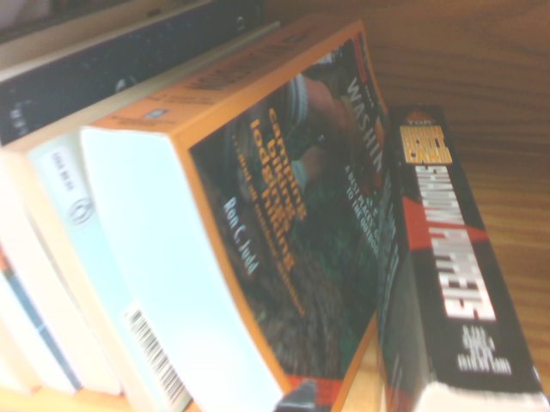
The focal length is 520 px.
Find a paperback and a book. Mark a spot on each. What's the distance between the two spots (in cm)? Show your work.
Paperback: at (43, 160), depth ≈ 17.2 cm
Book: at (249, 272), depth ≈ 19.3 cm
Offset in the image plane ≈ 7.7 cm
Depth offset = 19.3 − 17.2 = 2.1 cm
Straight-line distance = √(offset in the image plane² + depth offset²) = √(7.7² + 2.1²) = 8.0 cm
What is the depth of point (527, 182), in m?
0.376
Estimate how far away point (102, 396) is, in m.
0.239
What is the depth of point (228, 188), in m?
0.188
